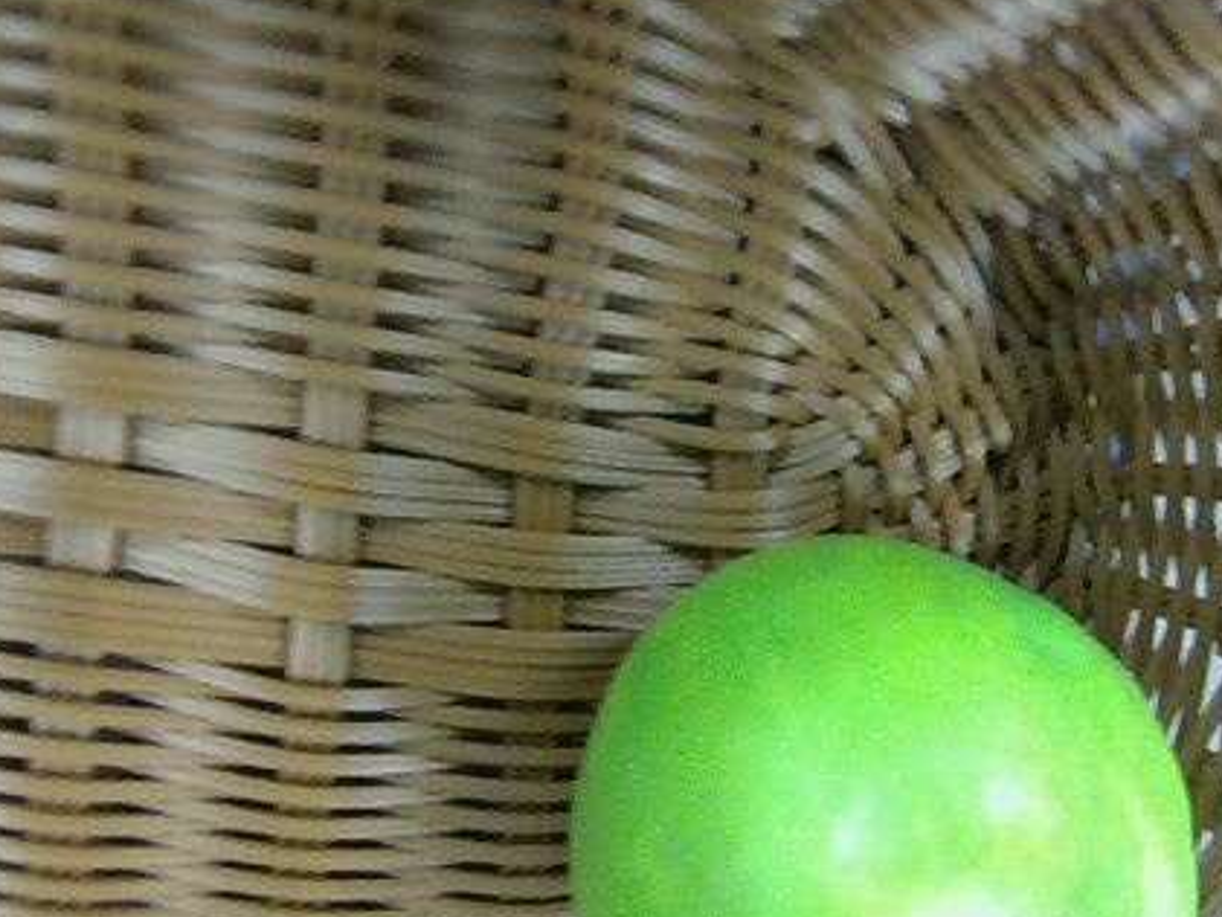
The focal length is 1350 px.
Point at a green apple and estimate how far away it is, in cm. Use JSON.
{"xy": [883, 845], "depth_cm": 15.4}
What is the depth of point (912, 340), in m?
0.211
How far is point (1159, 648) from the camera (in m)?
0.217
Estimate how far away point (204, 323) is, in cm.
18.4
